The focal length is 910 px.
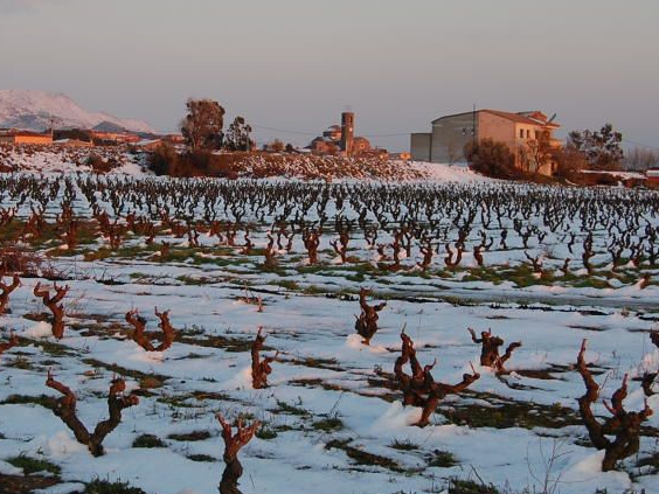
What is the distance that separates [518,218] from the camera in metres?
40.1

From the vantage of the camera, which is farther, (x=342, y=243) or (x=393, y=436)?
(x=342, y=243)

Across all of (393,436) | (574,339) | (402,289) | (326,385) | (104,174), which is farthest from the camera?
(104,174)

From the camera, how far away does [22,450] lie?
7952 mm

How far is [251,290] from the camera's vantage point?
1946 cm

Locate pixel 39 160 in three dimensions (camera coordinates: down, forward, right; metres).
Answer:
(-7.50, 77.49, -25.23)

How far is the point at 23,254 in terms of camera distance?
22.5 meters

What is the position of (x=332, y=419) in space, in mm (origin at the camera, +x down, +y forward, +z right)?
(1808, 9667, 23)

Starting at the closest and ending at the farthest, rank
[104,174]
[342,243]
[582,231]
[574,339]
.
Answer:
[574,339], [342,243], [582,231], [104,174]

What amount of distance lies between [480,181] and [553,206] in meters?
26.6

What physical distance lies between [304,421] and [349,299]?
908cm

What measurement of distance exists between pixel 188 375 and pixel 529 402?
4.07 m

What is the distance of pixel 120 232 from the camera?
2899 cm

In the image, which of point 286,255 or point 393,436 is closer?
point 393,436

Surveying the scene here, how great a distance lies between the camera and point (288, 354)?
12.8 m

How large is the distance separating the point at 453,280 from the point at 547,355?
972cm

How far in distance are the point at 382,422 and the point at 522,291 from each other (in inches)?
511

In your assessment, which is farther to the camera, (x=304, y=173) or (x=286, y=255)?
(x=304, y=173)

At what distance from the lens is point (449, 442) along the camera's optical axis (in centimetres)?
908

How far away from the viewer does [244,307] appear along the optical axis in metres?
16.7

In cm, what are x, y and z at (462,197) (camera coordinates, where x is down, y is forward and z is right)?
(-290, 5437, 773)

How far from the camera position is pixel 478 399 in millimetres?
10733

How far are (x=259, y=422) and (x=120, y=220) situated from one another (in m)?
27.3
